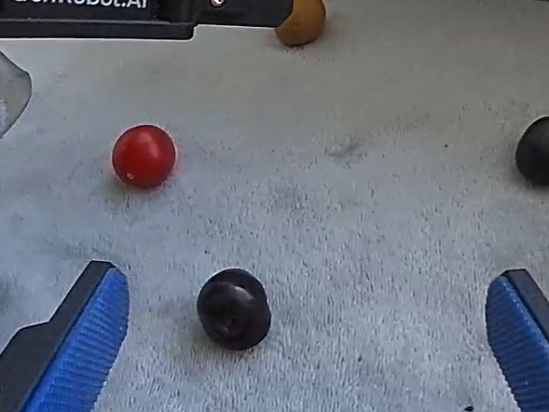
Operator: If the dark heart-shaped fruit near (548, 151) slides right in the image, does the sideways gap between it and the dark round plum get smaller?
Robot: no
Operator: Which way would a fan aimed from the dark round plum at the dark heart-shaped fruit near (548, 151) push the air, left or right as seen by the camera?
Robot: right
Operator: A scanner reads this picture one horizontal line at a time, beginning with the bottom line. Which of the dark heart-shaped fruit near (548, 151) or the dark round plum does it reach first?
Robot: the dark round plum
